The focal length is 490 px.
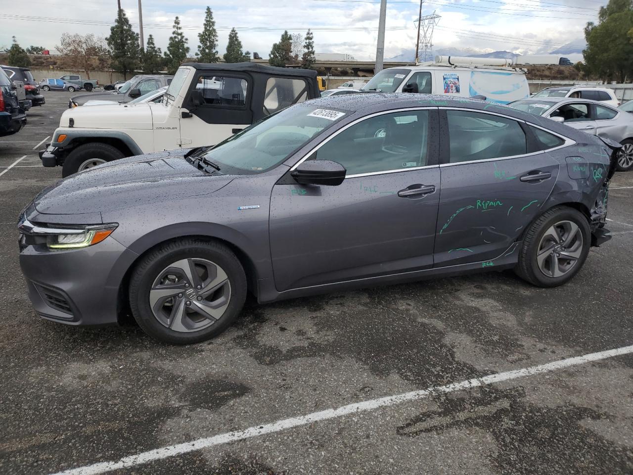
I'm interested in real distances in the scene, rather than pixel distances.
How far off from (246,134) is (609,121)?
937 cm

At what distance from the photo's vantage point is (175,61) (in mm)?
69000

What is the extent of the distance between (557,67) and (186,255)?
90.9 meters

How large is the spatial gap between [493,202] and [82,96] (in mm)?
14276

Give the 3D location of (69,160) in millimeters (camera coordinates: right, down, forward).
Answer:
(-3406, -1067, 6793)

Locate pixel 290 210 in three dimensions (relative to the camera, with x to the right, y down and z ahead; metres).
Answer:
(-0.18, -0.18, 3.26)

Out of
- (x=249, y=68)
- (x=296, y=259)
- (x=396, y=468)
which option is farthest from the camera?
(x=249, y=68)

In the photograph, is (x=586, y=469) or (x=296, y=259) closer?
(x=586, y=469)

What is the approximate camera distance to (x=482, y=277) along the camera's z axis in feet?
15.2

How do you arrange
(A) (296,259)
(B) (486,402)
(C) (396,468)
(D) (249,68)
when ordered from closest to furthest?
(C) (396,468), (B) (486,402), (A) (296,259), (D) (249,68)

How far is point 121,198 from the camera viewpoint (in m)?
3.07

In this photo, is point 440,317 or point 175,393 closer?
point 175,393

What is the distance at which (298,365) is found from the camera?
10.1 feet

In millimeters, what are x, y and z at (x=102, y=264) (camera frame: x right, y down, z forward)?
(-1264, 159, 2910)

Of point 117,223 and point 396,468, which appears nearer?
point 396,468

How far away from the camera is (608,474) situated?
2277mm

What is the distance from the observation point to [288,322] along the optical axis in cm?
362

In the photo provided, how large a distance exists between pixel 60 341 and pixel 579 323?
147 inches

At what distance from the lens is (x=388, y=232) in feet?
11.6

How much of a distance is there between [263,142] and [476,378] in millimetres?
2299

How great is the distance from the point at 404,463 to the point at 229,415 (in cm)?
93

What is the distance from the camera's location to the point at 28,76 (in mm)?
22484

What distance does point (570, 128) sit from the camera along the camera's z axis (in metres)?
4.33
